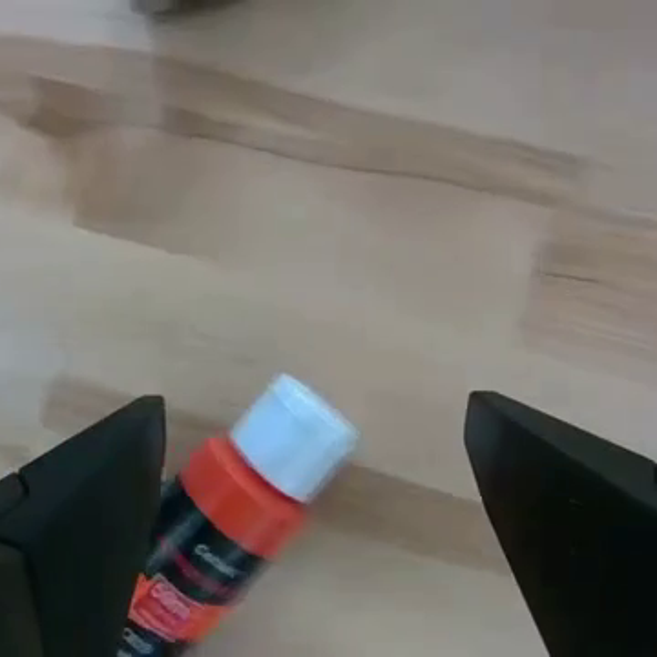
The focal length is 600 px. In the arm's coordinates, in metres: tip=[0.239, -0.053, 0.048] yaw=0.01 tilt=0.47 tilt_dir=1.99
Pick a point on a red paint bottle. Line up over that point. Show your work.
Red paint bottle: pixel (223, 511)
Where the gripper would land: (359, 406)
Gap right in the picture: about -0.031 m
Gap up in the picture: about -0.024 m
Picture right, in the arm's axes = (cos(yaw), sin(yaw)) = (cos(0.01), sin(0.01)) = (1.000, 0.010)
Picture up, in the arm's axes = (-sin(yaw), cos(yaw)) = (-0.010, 1.000)
Move = gap right * picture right + gap up * picture up = -0.031 * (1.000, 0.010) + (-0.024) * (-0.010, 1.000) = (-0.031, -0.024) m
Goal = tip + move = (0.239, -0.053) + (-0.031, -0.024) = (0.208, -0.077) m
Length of the move = sqrt((-0.031)^2 + (-0.024)^2) = 0.039 m
Lined up already (within 0.02 m)? 0.039 >= 0.02, so no
